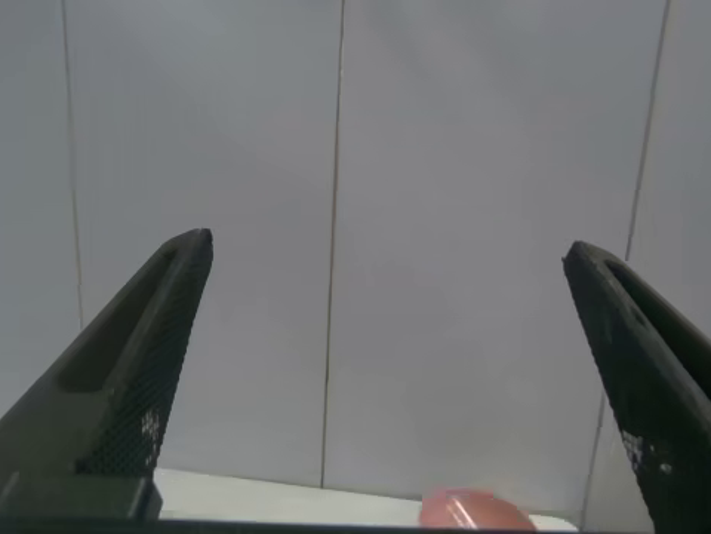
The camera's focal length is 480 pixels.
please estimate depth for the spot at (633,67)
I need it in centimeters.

I'd say 60.1 centimeters.

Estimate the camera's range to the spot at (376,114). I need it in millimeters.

639 millimeters, roughly.

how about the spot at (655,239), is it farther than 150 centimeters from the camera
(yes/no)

No.

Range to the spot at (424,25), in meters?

It's about 0.613 meters away.

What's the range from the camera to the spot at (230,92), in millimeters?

Maybe 652 millimeters.

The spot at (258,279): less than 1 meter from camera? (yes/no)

Yes.

